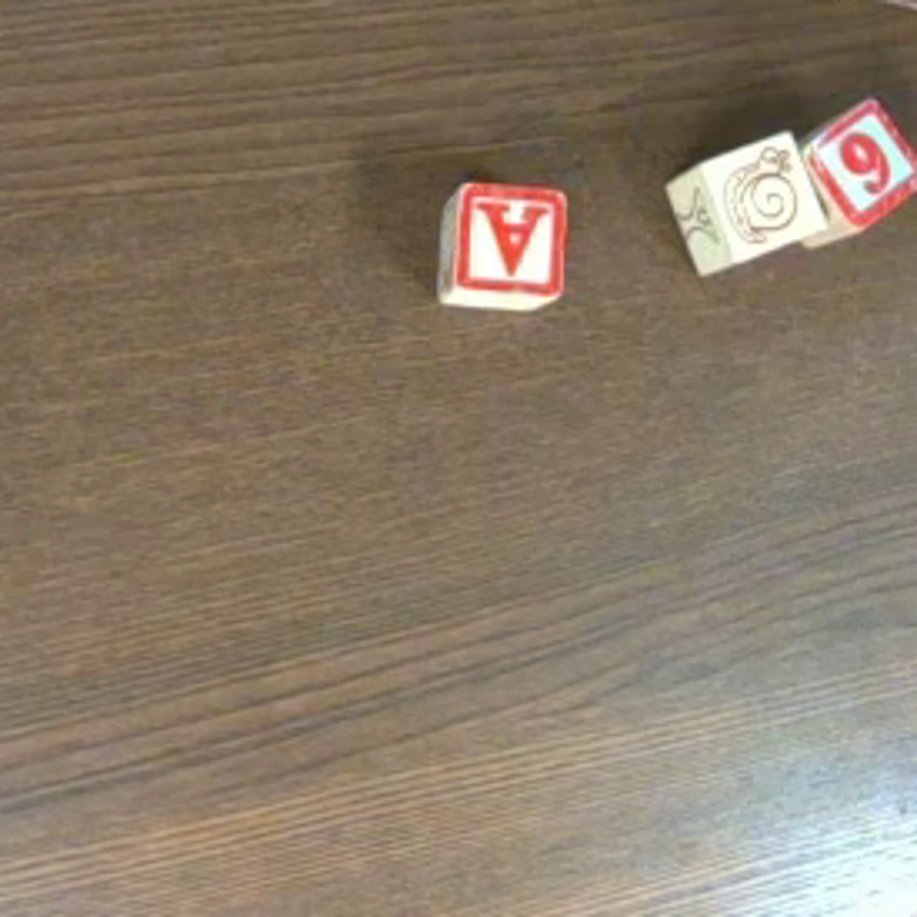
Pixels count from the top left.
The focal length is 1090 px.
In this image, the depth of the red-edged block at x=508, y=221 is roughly 29.4 centimetres.
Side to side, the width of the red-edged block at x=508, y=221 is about 3.3 centimetres.
